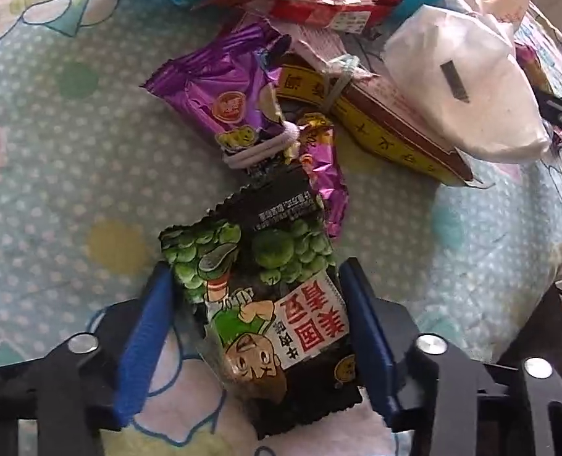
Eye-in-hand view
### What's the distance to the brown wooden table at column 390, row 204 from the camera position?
not visible

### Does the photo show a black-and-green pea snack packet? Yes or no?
yes

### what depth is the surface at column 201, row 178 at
12.9 centimetres

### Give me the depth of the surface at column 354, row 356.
10.4 centimetres

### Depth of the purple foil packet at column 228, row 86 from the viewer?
11.2 centimetres

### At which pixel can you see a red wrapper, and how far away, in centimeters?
column 315, row 5, 12.1 centimetres

